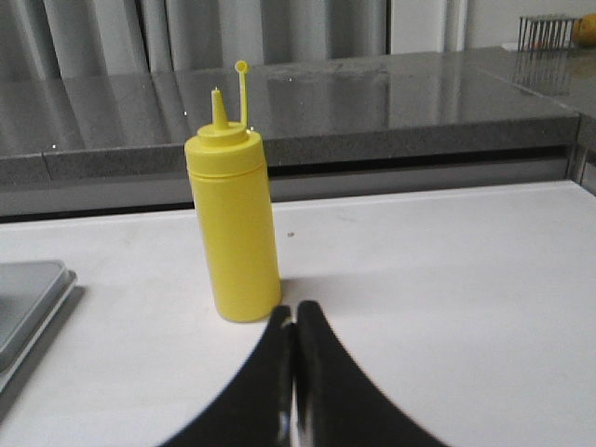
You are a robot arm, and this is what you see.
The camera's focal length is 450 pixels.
How much farther point (407, 227) is than point (469, 414) from the camera: 22 centimetres.
The range from the camera to point (6, 289) is 42 centimetres.
Looking at point (174, 159) and point (284, 44), what sits nearer the lens is point (174, 159).
From where the picture was taken, point (51, 385) is about 35 centimetres away.
